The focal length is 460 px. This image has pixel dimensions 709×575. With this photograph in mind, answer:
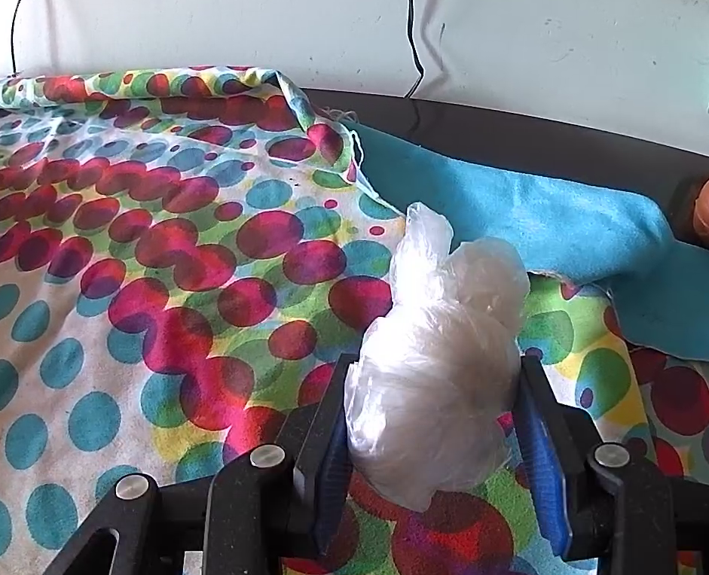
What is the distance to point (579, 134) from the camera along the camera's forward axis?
0.275m

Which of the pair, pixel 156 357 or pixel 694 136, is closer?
pixel 156 357

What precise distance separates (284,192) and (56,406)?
0.152 metres

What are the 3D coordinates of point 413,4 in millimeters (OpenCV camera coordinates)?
(32, -185, 261)

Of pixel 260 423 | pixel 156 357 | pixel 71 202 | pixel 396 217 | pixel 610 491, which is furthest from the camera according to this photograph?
pixel 71 202

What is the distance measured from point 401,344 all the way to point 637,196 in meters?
0.143

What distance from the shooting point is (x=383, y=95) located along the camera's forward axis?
309 mm

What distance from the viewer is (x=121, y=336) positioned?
0.177m

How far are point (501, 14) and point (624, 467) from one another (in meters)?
0.282

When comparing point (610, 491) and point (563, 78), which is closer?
point (610, 491)

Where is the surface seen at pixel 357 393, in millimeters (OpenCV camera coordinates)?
(0, 22, 96)

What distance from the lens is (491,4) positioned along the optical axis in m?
0.247

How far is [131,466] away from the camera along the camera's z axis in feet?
0.459

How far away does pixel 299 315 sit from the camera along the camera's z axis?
0.592 feet

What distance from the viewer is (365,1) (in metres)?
0.269

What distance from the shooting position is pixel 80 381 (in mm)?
162

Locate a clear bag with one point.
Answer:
[440, 372]

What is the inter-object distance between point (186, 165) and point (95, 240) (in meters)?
0.073
